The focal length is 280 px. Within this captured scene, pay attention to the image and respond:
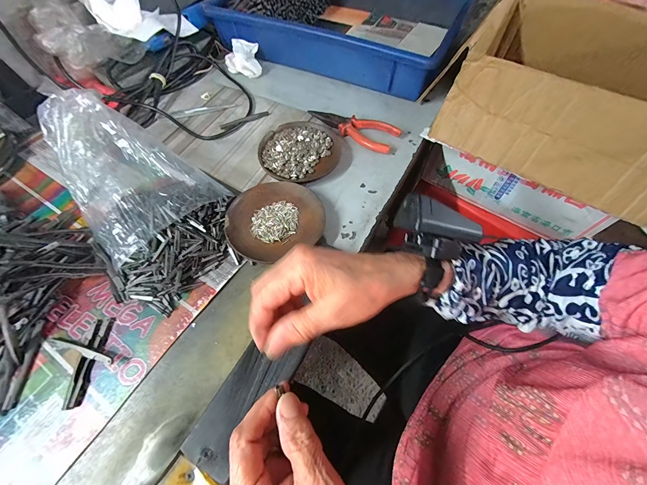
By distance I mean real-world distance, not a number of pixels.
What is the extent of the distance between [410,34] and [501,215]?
0.395 meters

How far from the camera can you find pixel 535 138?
34.5 cm

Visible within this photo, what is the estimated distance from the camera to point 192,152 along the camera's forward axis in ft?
1.357

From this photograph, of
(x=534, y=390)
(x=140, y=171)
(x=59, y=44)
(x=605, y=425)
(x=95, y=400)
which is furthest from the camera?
(x=59, y=44)

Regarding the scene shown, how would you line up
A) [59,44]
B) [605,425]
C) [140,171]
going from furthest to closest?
[59,44] → [140,171] → [605,425]

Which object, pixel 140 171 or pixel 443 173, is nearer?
pixel 140 171

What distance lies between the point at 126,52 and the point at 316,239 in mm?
438

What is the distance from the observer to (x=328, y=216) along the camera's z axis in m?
0.351

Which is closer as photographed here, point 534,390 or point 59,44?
point 534,390

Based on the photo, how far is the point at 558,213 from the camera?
43.1cm

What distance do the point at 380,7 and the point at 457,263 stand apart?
641 millimetres

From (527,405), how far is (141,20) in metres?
0.685

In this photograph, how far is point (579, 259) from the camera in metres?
0.249

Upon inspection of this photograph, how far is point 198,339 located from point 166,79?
45.3 centimetres

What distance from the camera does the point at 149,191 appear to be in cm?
32.2

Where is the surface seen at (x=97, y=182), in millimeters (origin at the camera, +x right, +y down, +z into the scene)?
(-256, -68, 316)

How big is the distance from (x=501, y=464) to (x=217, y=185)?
1.333 ft

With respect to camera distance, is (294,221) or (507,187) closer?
(294,221)

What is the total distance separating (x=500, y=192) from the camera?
18.27 inches

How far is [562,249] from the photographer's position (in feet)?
0.883

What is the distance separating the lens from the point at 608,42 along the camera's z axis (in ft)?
1.383

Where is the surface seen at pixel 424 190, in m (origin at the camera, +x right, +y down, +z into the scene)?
(0.208, -0.108, 0.575)

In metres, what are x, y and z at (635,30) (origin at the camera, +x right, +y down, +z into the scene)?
(0.443, -0.301, 0.395)
